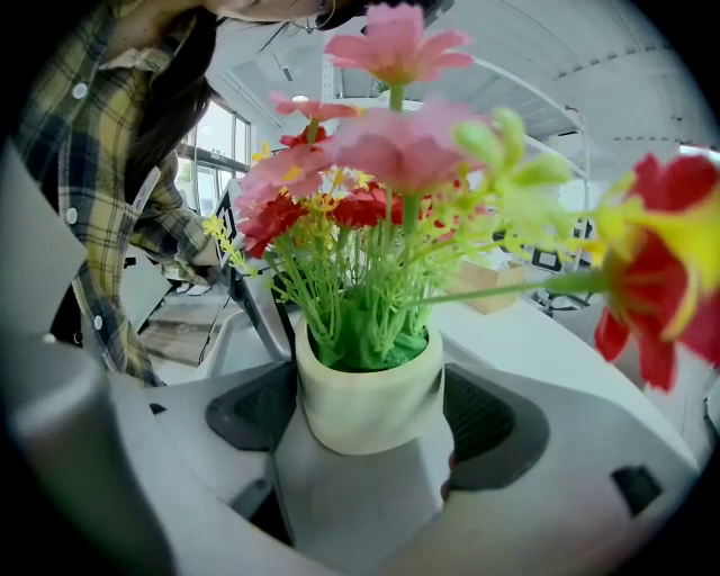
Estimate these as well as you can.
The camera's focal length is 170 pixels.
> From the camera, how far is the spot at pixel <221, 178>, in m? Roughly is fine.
3.51 metres, roughly.
